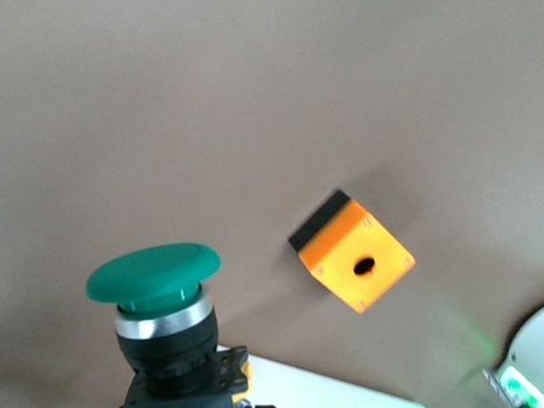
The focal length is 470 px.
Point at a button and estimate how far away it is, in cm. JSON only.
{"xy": [153, 278], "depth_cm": 12.8}
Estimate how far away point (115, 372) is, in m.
0.498
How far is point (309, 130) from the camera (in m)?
0.410
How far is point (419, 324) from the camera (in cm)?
56.7
